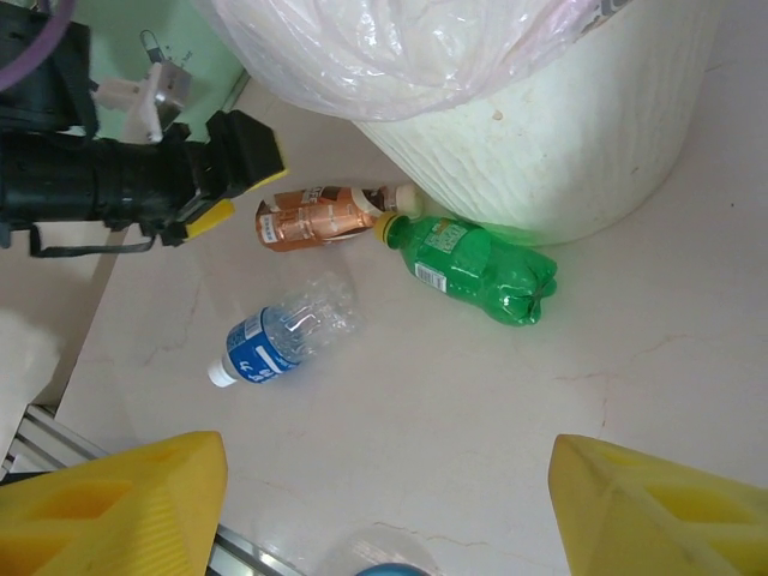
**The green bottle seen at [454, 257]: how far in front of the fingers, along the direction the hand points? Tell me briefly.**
Around 26.3 centimetres forward.

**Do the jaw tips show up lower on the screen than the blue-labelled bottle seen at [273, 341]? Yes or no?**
Yes.

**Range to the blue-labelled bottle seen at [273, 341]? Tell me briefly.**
Depth: 42.3 centimetres.

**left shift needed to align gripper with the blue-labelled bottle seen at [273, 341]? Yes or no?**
yes

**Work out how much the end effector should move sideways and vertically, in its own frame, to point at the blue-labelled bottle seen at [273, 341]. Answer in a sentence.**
It's 10.2 centimetres left and 16.0 centimetres down in the gripper's frame.

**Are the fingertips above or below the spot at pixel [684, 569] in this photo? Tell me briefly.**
In the photo, the fingertips are above the spot at pixel [684, 569].

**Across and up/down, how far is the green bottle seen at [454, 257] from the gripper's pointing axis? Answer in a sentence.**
To center the green bottle seen at [454, 257] on the tool axis, the gripper moves 5.1 centimetres right and 6.8 centimetres down.

